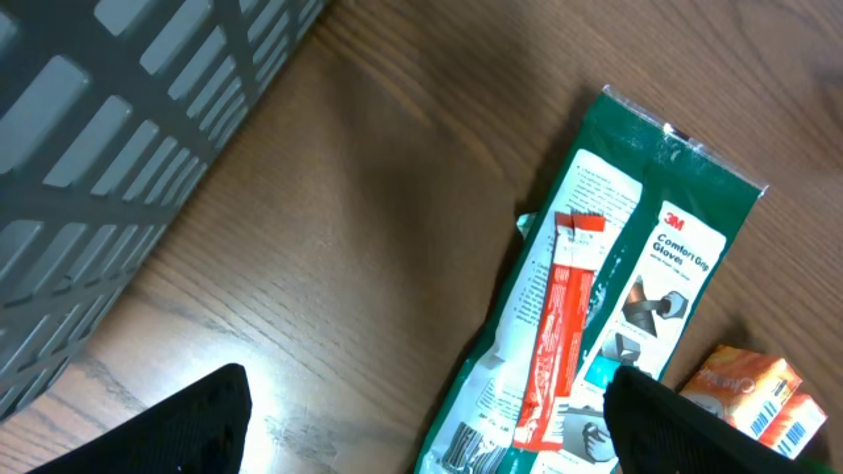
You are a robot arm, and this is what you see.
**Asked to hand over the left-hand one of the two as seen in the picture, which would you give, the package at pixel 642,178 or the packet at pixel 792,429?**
the package

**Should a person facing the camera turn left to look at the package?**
yes

